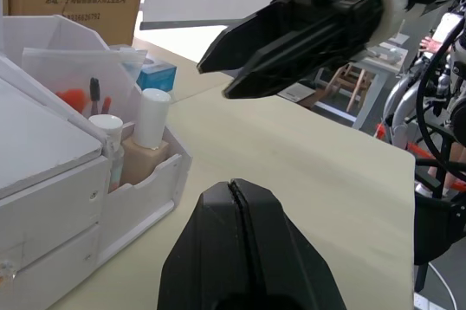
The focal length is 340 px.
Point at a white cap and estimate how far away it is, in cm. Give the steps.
Pixel: (149, 126)
Opposite edges: (145, 147), (158, 89)
Size in pixels = √((158 - 145)² + (147 - 89)²) = 59 px
Real size ≈ 4.9 cm
Distance from the camera = focal length × real size / size in pixels = 340 × 4.9 / 59 = 28.2 cm
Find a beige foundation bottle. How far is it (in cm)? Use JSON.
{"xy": [145, 147], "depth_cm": 28.6}
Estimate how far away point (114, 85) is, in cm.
29.4
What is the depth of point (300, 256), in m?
0.066
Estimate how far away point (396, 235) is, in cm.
39.2
